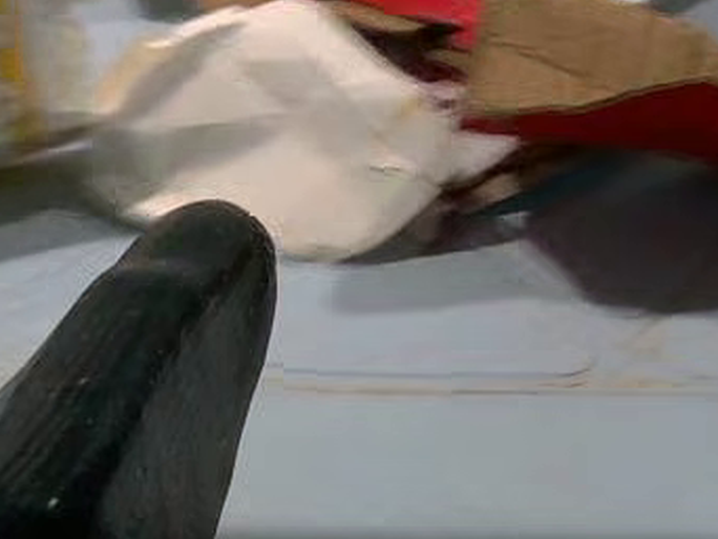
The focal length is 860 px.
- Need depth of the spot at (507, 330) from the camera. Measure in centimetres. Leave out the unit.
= 17.9
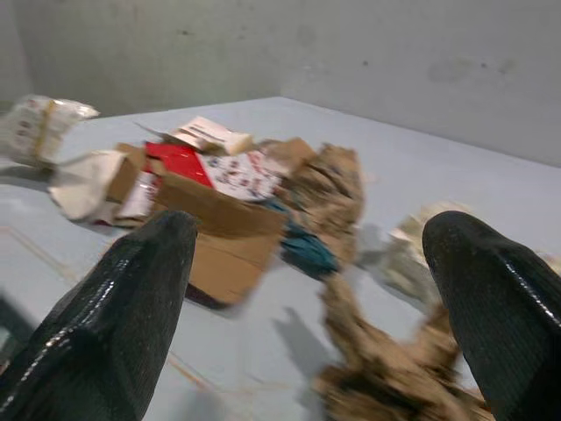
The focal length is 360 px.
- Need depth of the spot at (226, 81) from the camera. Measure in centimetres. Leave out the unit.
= 99.3
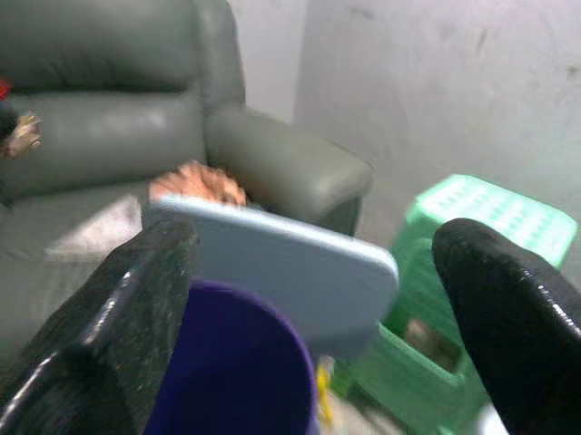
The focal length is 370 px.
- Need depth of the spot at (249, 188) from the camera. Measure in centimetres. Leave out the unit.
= 91.0
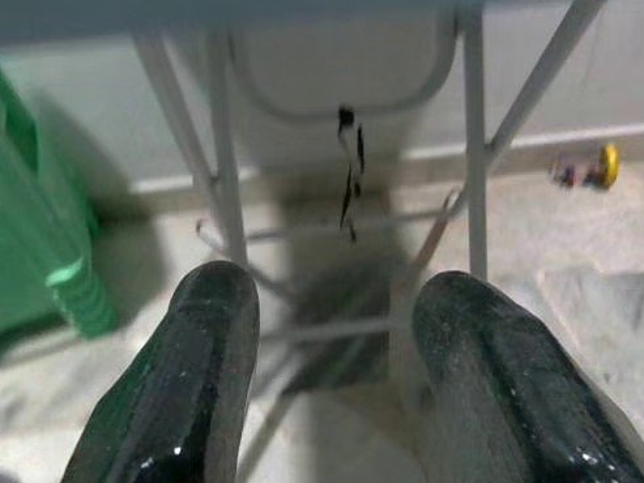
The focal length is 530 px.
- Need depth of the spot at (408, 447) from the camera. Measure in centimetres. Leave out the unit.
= 81.5
